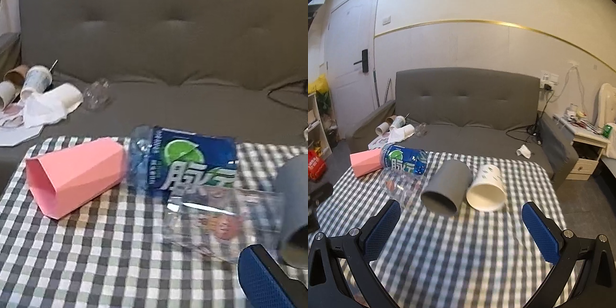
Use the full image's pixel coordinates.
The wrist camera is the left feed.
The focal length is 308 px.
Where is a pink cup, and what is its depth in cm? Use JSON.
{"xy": [75, 182], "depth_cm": 27.6}
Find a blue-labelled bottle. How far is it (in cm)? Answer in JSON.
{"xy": [183, 163], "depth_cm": 28.2}
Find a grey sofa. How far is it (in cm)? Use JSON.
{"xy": [163, 56], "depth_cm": 100.8}
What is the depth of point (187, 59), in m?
1.000
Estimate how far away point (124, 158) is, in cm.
31.0
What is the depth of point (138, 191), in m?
0.331
